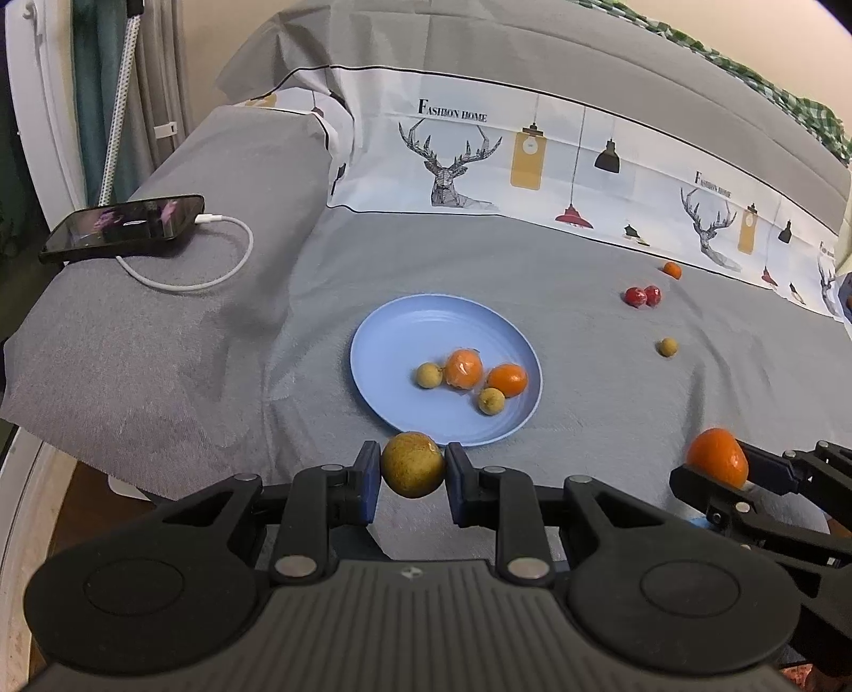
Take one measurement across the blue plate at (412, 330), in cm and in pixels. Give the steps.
True size ~ 19.8 cm
Opposite edges: (354, 336), (538, 402)
Apparent size = sqrt((538 - 354)**2 + (402 - 336)**2) = 195 px
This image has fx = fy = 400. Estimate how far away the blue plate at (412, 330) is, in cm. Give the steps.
Depth = focal length * true size / apparent size = 400 * 19.8 / 195 = 40.6 cm
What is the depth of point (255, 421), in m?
0.30
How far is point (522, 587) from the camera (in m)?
0.06
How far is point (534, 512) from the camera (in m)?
0.08
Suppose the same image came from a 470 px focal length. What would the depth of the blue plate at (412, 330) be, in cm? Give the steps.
Depth = focal length * true size / apparent size = 470 * 19.8 / 195 = 47.7 cm
